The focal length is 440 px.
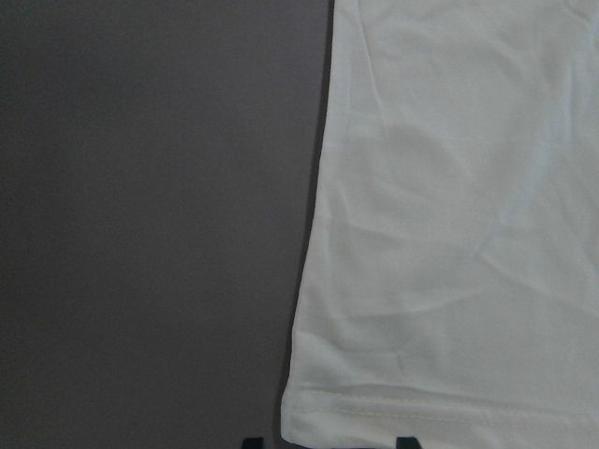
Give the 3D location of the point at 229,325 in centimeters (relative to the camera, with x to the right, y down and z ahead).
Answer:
(-2.8, 4.0, 17.7)

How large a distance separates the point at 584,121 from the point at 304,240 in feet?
0.48

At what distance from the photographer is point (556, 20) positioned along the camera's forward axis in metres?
0.21

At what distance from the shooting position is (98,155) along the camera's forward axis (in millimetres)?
175

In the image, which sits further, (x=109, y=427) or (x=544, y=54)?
(x=544, y=54)

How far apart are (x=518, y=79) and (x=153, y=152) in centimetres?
16.8

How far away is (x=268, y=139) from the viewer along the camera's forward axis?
0.18 m

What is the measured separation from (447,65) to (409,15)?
0.094 feet

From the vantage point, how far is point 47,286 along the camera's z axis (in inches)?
6.61

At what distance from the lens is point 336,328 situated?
0.18 m

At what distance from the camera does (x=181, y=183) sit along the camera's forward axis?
17.8 centimetres

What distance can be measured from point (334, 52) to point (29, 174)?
0.445ft

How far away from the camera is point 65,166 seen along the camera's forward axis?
0.17m

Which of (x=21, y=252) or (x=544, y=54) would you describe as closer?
(x=21, y=252)

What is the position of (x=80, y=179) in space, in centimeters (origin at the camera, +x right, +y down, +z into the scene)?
(-8.7, -1.9, 17.3)

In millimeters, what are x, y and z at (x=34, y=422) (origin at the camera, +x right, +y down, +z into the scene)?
(-100, 74, 163)

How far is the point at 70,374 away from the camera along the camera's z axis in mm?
166

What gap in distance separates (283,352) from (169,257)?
60 millimetres

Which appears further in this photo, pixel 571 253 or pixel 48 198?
pixel 571 253

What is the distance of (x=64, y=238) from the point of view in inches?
6.70

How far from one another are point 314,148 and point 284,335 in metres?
0.08
